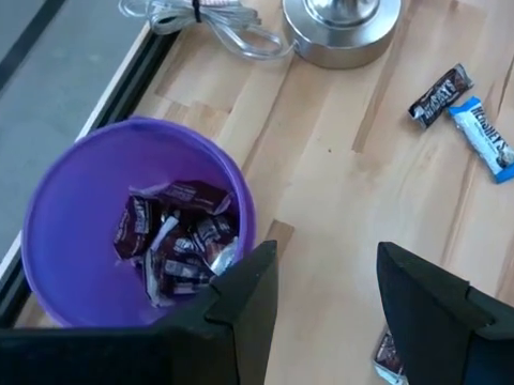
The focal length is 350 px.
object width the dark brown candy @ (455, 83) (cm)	3
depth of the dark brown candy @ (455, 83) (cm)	36
